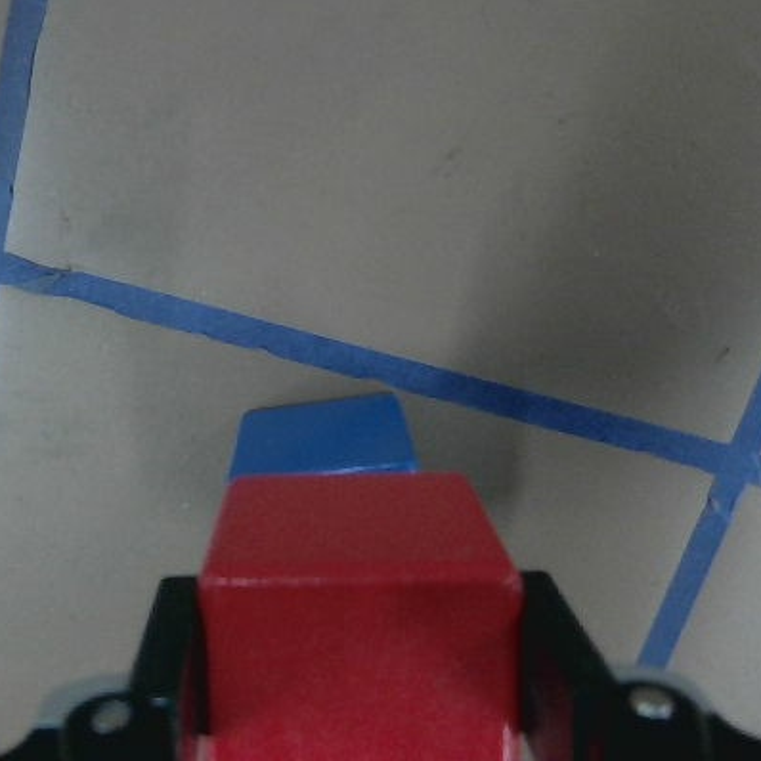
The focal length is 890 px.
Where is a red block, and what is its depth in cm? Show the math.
Location: (362, 593)
Edge pixels: (203, 617), (519, 617)
Size in the image = 519 − 203 = 316 px
Real size ≈ 4.8 cm
Distance = focal length × real size ÷ size in the image = 890 × 4.8 ÷ 316 = 13.5 cm
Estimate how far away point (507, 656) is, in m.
0.135
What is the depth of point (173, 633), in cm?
13.3
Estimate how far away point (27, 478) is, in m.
0.280
